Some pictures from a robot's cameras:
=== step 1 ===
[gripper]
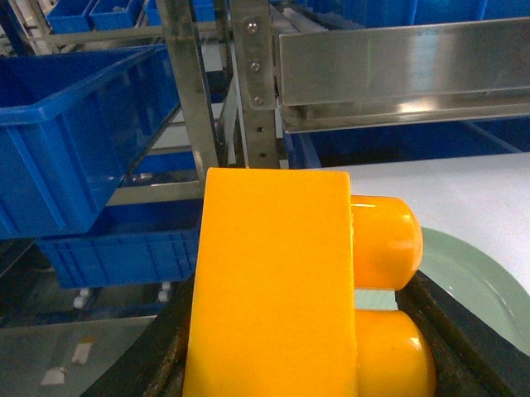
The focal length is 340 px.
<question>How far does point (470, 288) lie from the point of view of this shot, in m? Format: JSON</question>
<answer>{"value_m": 0.294}</answer>
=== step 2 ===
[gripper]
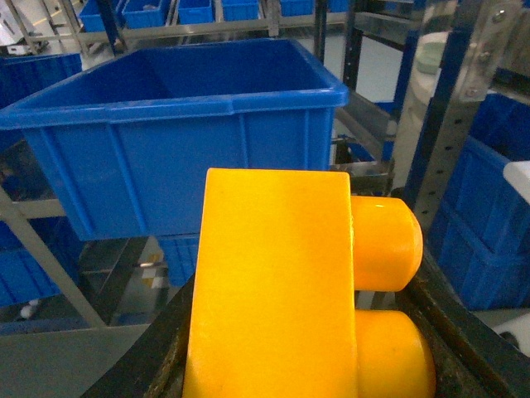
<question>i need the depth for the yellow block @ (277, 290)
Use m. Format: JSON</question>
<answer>{"value_m": 0.072}</answer>
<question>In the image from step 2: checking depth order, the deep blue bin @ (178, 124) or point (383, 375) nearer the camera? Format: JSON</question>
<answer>{"value": "point (383, 375)"}</answer>
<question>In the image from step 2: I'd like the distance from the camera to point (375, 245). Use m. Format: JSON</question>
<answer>{"value_m": 0.079}</answer>
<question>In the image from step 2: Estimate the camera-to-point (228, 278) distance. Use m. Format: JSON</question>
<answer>{"value_m": 0.073}</answer>
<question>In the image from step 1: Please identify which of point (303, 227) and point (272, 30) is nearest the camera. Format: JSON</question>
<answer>{"value": "point (303, 227)"}</answer>
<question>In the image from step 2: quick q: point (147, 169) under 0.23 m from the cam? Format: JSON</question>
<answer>{"value": false}</answer>
